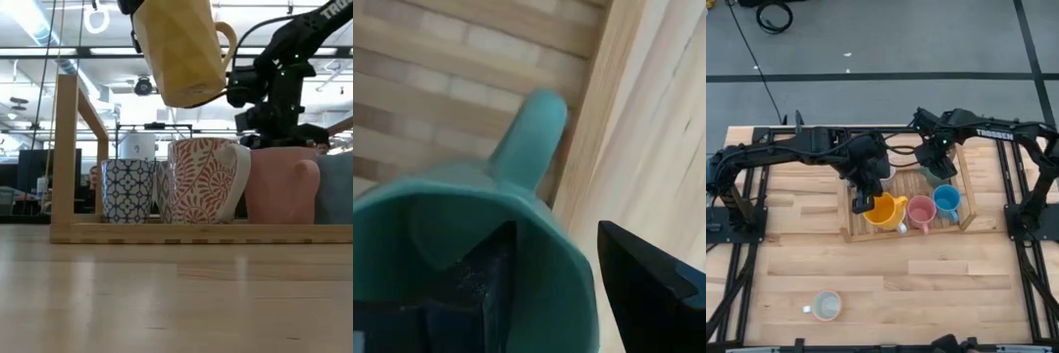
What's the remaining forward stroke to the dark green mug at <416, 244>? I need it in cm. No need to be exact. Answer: approx. 3 cm
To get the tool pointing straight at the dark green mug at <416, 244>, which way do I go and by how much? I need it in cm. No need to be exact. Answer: 7 cm left / 3 cm down
